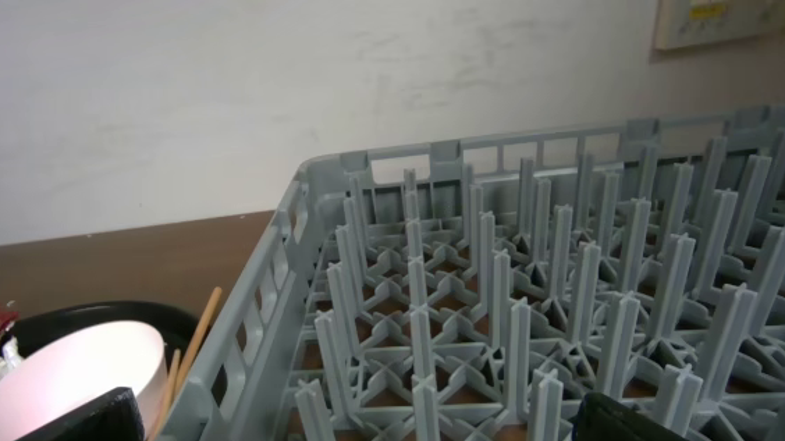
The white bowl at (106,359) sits 327 millimeters from the gripper's fingertips.
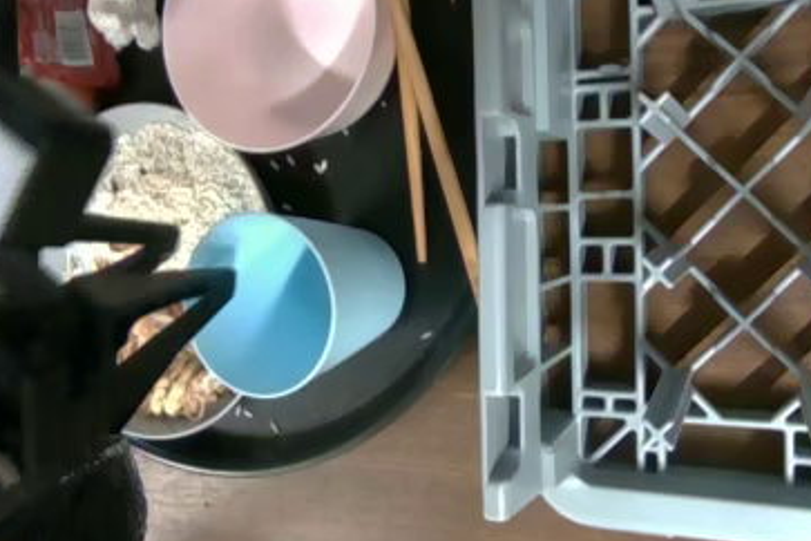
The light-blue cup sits 251 millimeters from the gripper's fingertips.
